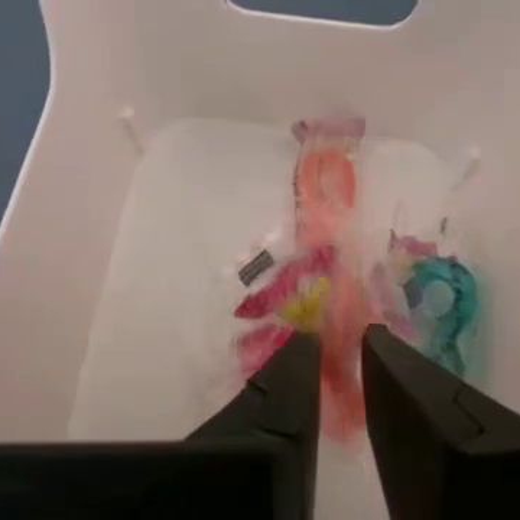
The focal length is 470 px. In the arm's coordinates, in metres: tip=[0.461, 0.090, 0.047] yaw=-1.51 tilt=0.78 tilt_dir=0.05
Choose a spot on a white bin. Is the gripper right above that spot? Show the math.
White bin: at (188, 77)
Spot straight below the gripper: (333, 374)
Gap right in the image ≈ -0.047 m
Gap up in the image ≈ 0.092 m
Image right, in the arm's axes = (cos(yaw), sin(yaw)) = (cos(-1.51), sin(-1.51)) = (0.061, -0.998)
Image up, in the arm's axes = (-sin(yaw), cos(yaw)) = (0.998, 0.061)
Move = gap right × image right + gap up × image up = -0.047 × (0.061, -0.998) + 0.092 × (0.998, 0.061) = (0.089, 0.053) m
Goal = tip + move = (0.461, 0.090) + (0.089, 0.053) = (0.550, 0.143) m
Length of the move = √(0.089² + 0.053²) = 0.104 m
Lined up (within 0.02 m)? 0.104 ≥ 0.02, so no
